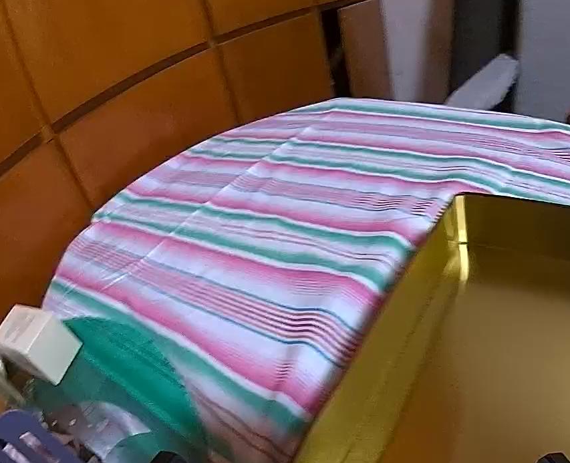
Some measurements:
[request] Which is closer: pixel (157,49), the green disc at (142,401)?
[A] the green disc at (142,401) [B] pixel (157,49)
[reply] A
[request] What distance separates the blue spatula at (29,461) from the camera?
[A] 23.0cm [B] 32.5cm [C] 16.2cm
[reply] C
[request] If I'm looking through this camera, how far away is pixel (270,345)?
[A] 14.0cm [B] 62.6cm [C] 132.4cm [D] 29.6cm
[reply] D
